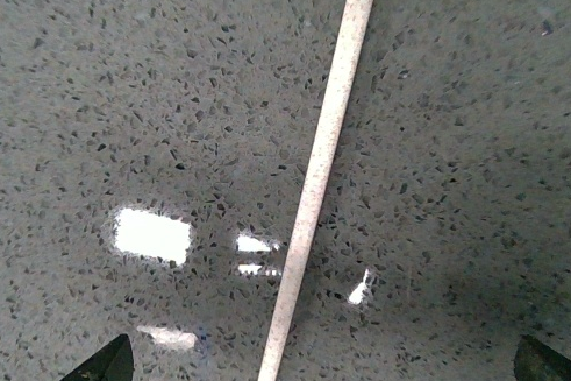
In the end effector frame, the vertical misalignment between the approach axis and the chopstick seen at (308, 213) is 0.8 centimeters up.
Ignoring sideways offset, the chopstick seen at (308, 213) is ahead of the fingertips along the gripper's axis by 4.9 centimeters.
